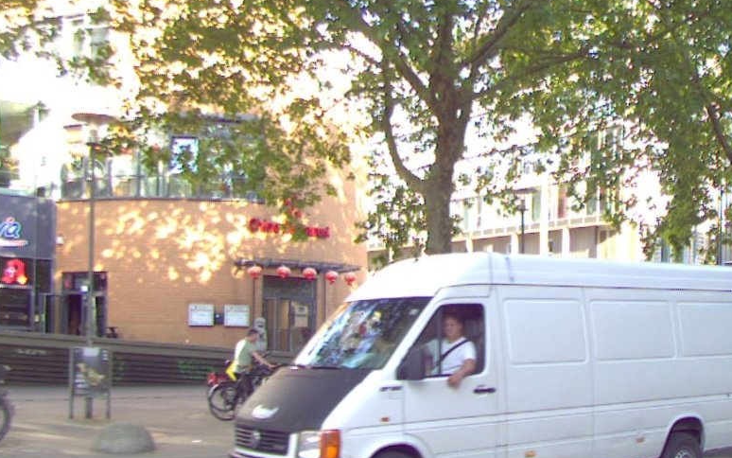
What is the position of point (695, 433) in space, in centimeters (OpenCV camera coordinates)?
(371, 219, 1008)

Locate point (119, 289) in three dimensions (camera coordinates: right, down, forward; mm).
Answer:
(-9670, 2395, 38593)

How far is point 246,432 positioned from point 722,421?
221 inches

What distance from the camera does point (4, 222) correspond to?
39484mm

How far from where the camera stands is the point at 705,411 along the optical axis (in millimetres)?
10248

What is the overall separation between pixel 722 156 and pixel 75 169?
2539cm

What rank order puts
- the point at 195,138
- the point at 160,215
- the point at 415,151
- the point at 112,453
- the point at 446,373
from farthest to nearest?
the point at 160,215 > the point at 415,151 > the point at 195,138 > the point at 112,453 > the point at 446,373

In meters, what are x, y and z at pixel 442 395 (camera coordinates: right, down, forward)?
(0.67, 1.41, 8.20)

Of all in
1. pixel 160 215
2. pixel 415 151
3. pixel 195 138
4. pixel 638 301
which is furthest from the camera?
pixel 160 215

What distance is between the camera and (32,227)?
131 ft

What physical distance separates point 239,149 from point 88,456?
43.2 feet

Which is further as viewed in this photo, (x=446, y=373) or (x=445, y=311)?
(x=445, y=311)

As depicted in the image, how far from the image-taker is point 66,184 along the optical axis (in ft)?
134

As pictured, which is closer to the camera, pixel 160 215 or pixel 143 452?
pixel 143 452

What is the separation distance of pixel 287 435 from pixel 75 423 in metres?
9.24

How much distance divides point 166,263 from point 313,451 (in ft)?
103

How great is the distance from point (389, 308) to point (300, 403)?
1.24 metres

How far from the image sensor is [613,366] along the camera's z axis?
948 centimetres

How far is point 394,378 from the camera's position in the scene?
8.02 metres

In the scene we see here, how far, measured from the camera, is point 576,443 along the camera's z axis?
909 cm

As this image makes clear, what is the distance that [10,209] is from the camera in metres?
39.7

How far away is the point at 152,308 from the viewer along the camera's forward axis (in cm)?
3820
